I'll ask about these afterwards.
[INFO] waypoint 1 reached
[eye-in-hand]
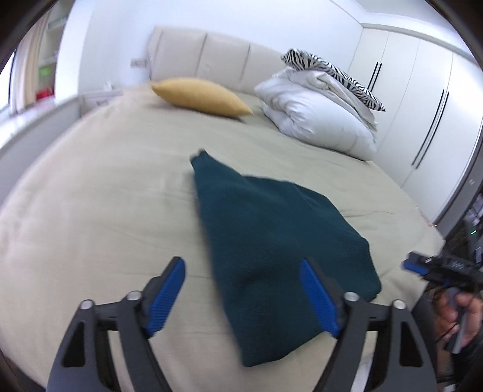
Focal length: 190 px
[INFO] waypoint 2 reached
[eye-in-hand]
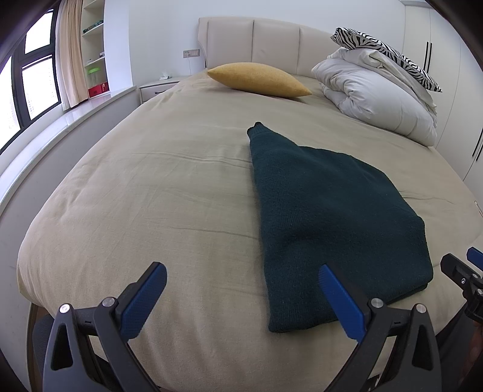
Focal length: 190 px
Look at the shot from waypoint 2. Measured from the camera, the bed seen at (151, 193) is 23.1 centimeters away.
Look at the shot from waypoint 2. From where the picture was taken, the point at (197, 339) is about 12.0 centimeters away.
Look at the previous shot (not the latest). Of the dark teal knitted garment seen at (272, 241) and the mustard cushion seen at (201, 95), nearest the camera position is the dark teal knitted garment.
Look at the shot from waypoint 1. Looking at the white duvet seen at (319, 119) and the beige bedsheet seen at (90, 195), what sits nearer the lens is the beige bedsheet.
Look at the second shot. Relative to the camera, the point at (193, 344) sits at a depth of 11.7 centimeters.
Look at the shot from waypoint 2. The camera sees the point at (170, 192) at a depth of 23.3 centimeters.
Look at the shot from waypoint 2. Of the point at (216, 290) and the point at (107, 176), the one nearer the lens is the point at (216, 290).
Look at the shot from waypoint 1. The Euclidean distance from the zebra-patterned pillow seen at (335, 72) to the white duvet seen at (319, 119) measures 28.5 centimeters.
